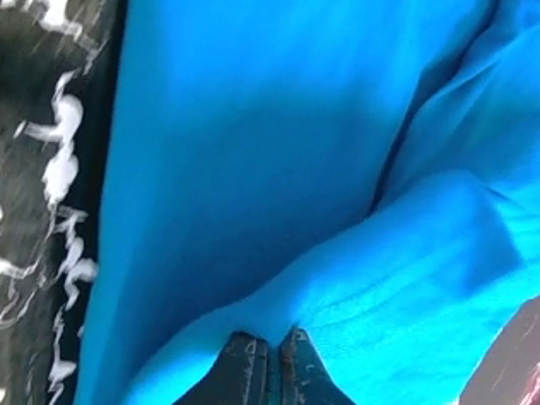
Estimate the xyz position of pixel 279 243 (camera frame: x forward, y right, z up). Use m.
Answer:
(0.216, 0.003, -0.014)

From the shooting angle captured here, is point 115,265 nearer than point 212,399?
No

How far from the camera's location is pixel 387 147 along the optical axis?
0.750 feet

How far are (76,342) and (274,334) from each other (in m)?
0.093

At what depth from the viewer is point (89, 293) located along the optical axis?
0.202 meters

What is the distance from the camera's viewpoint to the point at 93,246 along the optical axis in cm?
19.5

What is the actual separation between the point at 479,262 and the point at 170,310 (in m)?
0.095

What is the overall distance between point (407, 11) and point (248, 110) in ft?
0.202

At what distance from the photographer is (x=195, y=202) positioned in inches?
7.54

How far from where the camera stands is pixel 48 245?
0.185 metres

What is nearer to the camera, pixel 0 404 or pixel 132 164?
pixel 132 164

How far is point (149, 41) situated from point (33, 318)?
0.290 feet

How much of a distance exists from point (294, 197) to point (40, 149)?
79 millimetres

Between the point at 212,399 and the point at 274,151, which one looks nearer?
the point at 212,399

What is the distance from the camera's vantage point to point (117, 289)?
0.188 meters

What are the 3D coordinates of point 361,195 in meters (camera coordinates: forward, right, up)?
(0.228, 0.031, 0.002)

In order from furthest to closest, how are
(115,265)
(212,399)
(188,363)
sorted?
1. (115,265)
2. (188,363)
3. (212,399)

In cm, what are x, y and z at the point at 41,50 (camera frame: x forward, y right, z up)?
(15.8, -5.3, 3.5)

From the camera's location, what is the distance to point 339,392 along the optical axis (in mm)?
100

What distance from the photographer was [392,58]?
0.703ft

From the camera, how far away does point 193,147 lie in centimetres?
18.4

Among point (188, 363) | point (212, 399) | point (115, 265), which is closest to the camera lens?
point (212, 399)

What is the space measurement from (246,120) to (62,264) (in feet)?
0.219
